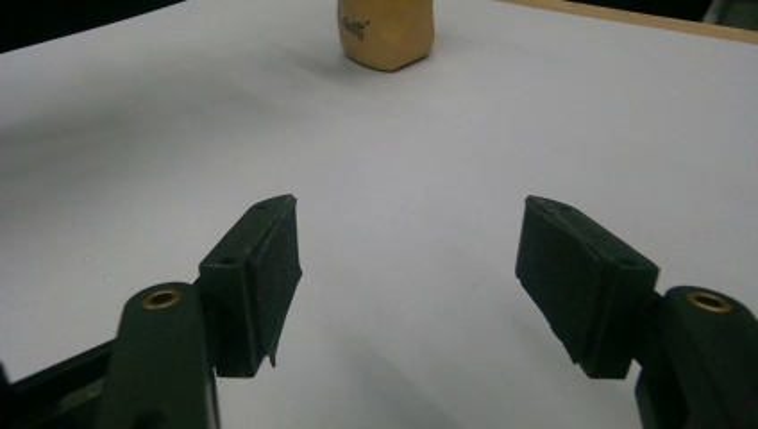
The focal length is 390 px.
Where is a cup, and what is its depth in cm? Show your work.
Position in the image: (385, 34)
Opposite edges: (340, 35), (433, 35)
Span in pixels = 433 - 340 = 93 px
Physical span ~ 7.7 cm
Depth = focal length * physical span / span in pixels = 390 * 7.7 / 93 = 32.3 cm
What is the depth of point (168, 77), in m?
0.345
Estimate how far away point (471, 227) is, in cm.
18.9
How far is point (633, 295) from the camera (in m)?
0.071
